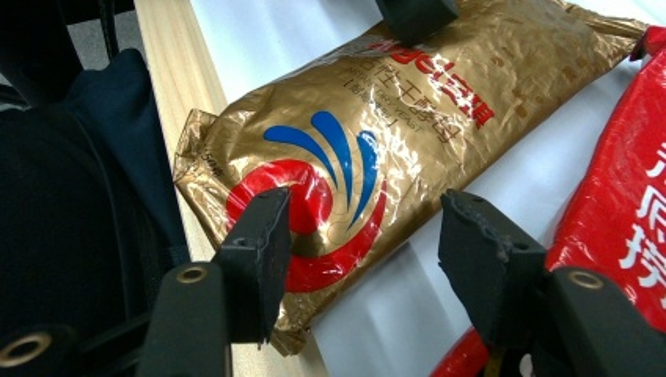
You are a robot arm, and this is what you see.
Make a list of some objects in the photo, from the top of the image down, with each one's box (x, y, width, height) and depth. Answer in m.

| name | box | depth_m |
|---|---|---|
| gold snack package | [174, 0, 472, 353] | 0.114 |
| red snack package | [547, 27, 119, 304] | 0.093 |

